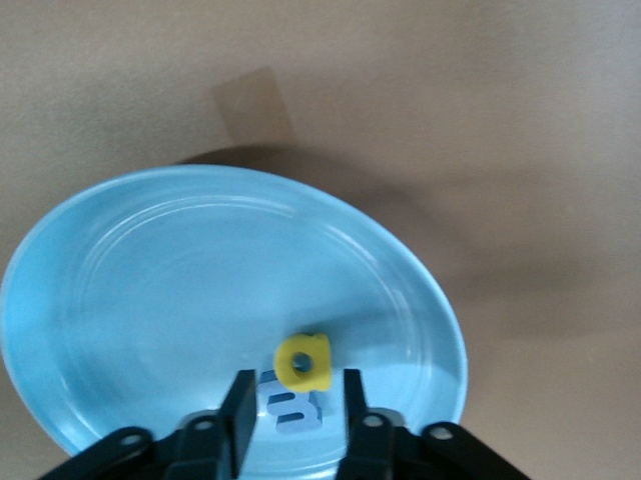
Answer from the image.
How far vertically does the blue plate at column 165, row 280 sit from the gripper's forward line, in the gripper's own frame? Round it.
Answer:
Up: 2 inches
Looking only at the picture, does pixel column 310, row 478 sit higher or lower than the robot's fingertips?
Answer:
Lower
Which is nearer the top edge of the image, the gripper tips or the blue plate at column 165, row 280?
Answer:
The blue plate at column 165, row 280
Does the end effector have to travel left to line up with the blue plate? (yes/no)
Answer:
Yes
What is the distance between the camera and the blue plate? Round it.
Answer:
7 inches
